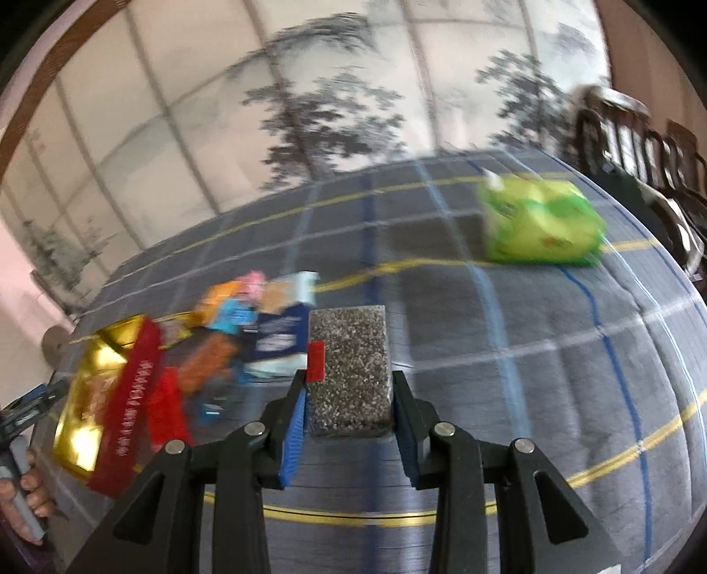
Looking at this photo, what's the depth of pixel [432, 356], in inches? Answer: Looks like 7.6 inches.
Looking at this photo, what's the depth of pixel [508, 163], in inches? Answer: Looks like 15.8 inches.
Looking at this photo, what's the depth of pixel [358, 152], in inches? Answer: Looks like 35.2 inches.
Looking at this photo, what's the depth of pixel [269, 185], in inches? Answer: Looks like 38.6 inches.
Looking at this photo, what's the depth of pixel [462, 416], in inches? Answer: Looks like 6.2 inches.
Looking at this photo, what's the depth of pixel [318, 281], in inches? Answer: Looks like 11.6 inches.
